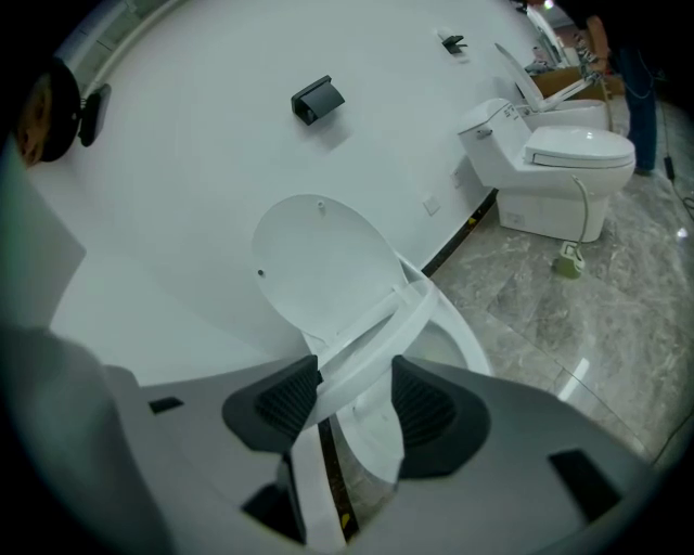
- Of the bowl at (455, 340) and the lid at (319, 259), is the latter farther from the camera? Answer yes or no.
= yes
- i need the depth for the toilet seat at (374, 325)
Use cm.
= 42.9
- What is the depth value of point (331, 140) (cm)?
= 55.8
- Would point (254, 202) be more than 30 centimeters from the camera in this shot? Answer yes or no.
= yes
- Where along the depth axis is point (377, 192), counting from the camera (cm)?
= 69.0
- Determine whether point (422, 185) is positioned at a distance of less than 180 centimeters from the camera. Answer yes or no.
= yes
